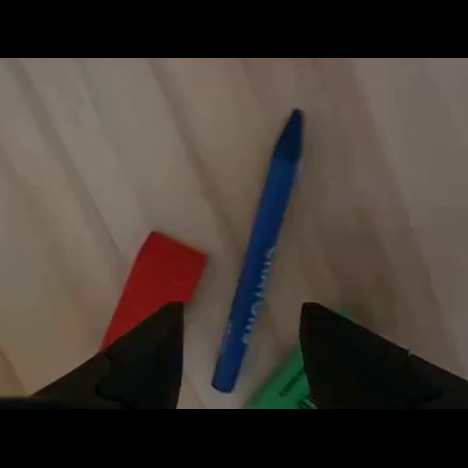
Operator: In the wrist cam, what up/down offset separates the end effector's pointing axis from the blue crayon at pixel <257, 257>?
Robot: 0.013 metres up
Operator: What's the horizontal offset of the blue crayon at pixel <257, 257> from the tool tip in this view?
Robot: 0.003 metres right
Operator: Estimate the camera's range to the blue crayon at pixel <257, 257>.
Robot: 0.121 metres
